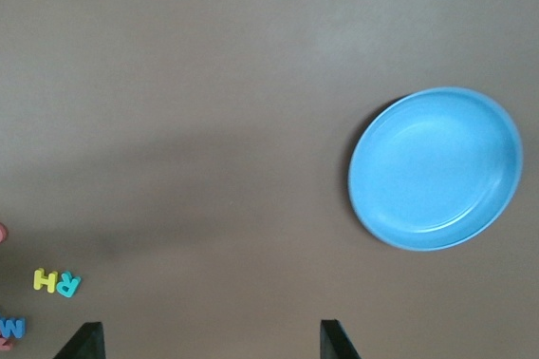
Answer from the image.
Operator: Along the approach direction, how far is the blue plate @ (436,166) past the fingertips, in inches? Return JSON.
Robot: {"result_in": 11.4}
Operator: Operator check: the blue plate left or right of TCP? Return JSON.
Robot: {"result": "right"}
Operator: How far above or below the gripper's pointing line is the blue plate in the wrist camera image, in inches? Return JSON. Use signs: + is down.
Robot: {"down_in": -2.3}
